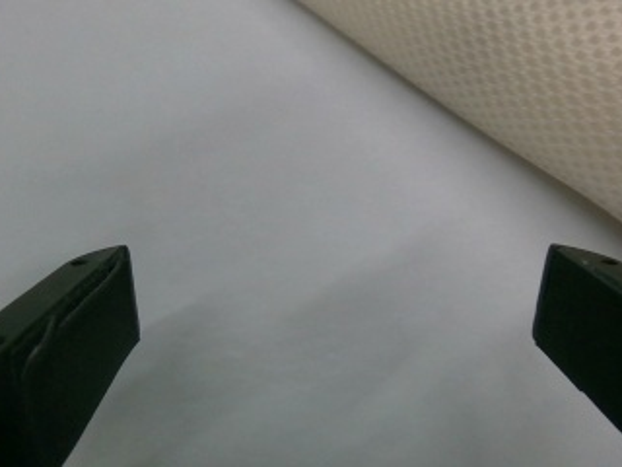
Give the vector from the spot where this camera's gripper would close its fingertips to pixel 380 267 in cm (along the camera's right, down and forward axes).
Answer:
(1.8, 0.4, 2.9)

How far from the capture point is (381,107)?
178mm

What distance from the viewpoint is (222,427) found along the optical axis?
115 mm

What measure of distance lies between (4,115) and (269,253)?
112 millimetres

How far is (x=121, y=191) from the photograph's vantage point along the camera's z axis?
14.3cm

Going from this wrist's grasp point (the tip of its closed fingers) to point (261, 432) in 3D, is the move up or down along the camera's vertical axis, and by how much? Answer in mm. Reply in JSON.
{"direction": "down", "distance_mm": 47}

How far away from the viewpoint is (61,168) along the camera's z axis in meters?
0.143

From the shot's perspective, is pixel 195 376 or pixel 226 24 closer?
pixel 195 376

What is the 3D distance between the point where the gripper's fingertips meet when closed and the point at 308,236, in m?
0.032

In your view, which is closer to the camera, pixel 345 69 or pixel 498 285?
pixel 498 285

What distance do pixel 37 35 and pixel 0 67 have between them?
0.021m

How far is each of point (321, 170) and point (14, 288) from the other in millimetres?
107

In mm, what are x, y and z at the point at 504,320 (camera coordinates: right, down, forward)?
(63, 28, 141)

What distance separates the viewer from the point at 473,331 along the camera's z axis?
0.137 meters

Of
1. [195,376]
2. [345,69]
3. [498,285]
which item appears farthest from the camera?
[345,69]

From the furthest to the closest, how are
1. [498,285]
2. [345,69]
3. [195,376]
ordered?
[345,69] > [498,285] > [195,376]

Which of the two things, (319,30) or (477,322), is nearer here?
(477,322)

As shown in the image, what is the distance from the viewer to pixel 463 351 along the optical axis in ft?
0.439

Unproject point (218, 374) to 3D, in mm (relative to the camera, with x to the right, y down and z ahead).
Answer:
(-27, 41, 121)

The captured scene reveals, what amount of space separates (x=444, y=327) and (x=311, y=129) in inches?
3.46

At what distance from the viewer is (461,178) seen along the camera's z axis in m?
0.166

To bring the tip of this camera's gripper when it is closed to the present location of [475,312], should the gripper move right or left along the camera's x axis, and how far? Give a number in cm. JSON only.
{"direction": "right", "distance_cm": 4.9}

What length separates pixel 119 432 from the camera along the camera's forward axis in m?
0.110

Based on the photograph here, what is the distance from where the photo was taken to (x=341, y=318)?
133 millimetres

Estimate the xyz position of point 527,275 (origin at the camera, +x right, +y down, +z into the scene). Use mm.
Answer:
(76, 15, 150)

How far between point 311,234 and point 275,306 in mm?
29

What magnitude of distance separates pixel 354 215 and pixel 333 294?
3.1 centimetres
